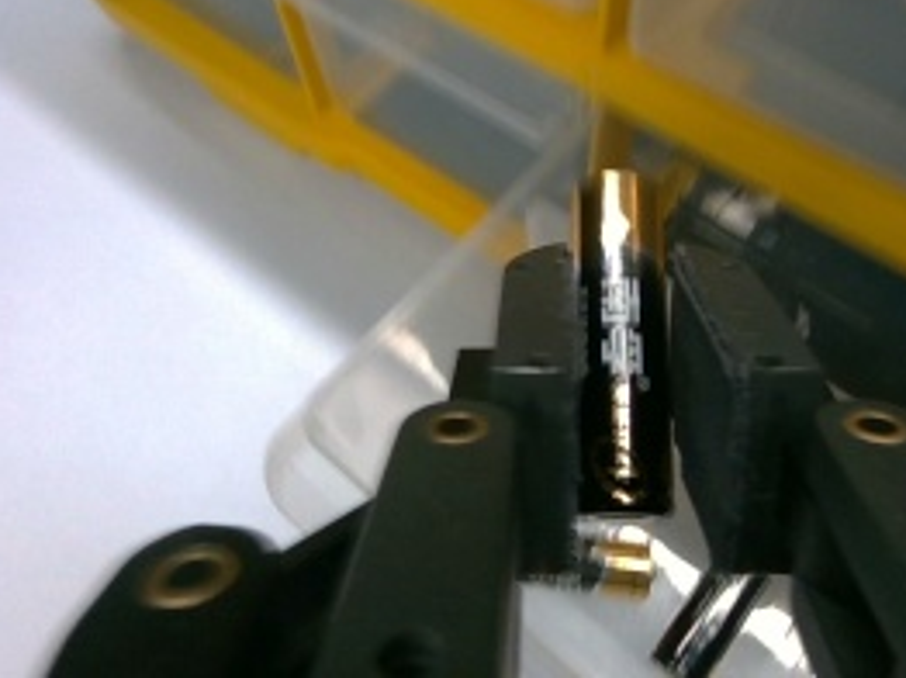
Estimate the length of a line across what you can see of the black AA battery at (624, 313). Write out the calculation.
Actual span ~ 4.0 cm
Edge pixels: (624, 171), (624, 513)
Apparent span = 513 - 171 = 342 px
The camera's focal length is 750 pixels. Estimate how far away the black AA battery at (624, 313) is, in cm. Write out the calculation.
Distance from the camera = focal length * actual span / apparent span = 750 * 4.0 / 342 = 8.8 cm
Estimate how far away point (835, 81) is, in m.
0.135
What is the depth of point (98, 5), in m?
0.322
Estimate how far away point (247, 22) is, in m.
0.275
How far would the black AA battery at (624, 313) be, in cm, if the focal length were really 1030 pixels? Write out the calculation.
Distance from the camera = focal length * actual span / apparent span = 1030 * 4.0 / 342 = 12.0 cm
